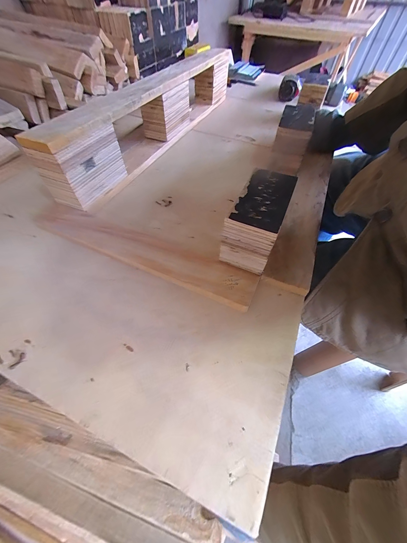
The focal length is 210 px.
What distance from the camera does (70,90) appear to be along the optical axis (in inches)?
18.46

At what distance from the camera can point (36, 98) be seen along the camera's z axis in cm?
43.0

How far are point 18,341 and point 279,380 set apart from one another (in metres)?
0.288

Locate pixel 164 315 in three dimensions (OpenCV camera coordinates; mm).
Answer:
(-47, 53, 257)

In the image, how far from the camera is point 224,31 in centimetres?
154.3

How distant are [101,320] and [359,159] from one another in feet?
2.220

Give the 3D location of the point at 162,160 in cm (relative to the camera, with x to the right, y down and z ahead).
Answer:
(-9.1, -24.9, 48.0)

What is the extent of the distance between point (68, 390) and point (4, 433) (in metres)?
0.508

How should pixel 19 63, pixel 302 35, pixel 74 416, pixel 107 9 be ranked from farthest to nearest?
1. pixel 302 35
2. pixel 107 9
3. pixel 19 63
4. pixel 74 416

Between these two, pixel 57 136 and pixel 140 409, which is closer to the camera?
pixel 140 409

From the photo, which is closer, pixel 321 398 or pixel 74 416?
pixel 74 416

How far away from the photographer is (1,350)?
23.2 cm

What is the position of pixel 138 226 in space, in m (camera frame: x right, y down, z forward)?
(-0.104, -0.072, 0.344)

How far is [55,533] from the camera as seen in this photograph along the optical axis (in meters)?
0.407

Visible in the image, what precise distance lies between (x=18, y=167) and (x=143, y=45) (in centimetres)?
55.7

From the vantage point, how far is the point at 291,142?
1.281ft

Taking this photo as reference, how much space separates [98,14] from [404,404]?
4.817 ft

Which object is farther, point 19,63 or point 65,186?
point 19,63

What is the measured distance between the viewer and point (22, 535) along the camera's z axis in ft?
1.380

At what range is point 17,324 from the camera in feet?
0.825

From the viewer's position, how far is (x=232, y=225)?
23.8 cm

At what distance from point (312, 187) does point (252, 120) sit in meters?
0.369

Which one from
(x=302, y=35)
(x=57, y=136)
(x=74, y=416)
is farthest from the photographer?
(x=302, y=35)
